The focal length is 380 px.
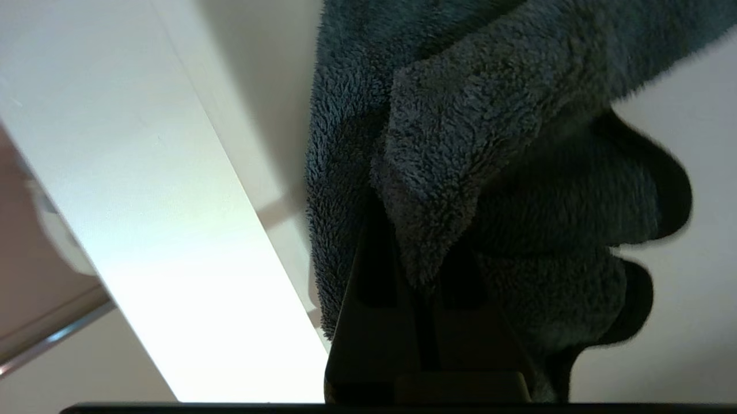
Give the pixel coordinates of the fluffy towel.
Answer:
(437, 144)

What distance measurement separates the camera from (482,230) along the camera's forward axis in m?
0.11

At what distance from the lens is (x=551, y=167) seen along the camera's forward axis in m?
0.11

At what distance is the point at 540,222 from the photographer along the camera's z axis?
0.360 feet

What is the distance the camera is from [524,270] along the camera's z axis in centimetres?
11.1

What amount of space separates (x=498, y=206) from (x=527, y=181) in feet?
0.04

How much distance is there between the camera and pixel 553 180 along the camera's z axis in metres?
0.11

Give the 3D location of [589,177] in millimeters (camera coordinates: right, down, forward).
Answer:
(63, -10, 107)

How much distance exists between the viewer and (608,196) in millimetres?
107

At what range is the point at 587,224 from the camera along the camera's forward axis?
0.355 feet

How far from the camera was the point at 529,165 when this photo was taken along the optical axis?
0.363 ft

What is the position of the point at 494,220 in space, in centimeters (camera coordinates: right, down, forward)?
(3.7, 0.3, 11.0)
